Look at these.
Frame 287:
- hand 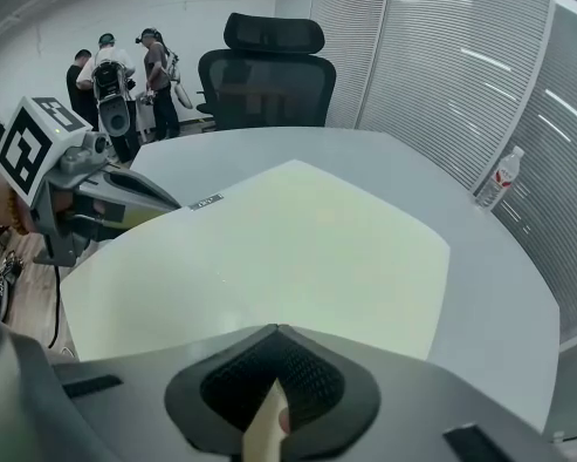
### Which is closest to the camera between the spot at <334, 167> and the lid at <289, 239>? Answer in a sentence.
That's the lid at <289, 239>.

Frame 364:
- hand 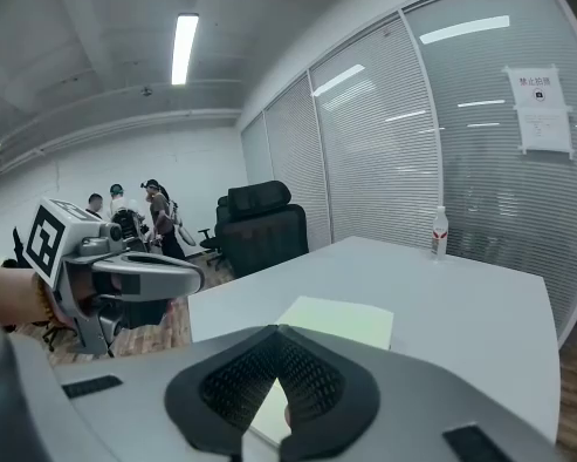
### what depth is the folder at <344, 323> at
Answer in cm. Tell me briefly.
Roughly 34.7 cm from the viewpoint.

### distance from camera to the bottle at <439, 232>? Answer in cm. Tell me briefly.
Maybe 56.9 cm.

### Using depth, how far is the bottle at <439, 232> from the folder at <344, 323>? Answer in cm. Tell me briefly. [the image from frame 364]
54.4 cm

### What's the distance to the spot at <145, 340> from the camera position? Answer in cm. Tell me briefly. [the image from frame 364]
118.2 cm or so.

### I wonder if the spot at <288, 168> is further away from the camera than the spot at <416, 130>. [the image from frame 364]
yes

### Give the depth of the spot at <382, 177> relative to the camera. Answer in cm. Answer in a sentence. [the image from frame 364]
It's roughly 131.3 cm from the lens.

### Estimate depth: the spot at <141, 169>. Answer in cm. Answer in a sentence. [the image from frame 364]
It's 267.9 cm away.

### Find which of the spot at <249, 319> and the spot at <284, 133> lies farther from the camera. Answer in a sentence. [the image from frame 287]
The spot at <284, 133> is the farther one.

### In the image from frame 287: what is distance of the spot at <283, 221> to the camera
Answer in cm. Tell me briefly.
Depth: 17.5 cm.

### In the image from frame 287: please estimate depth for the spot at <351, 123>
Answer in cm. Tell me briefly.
144.9 cm from the camera.

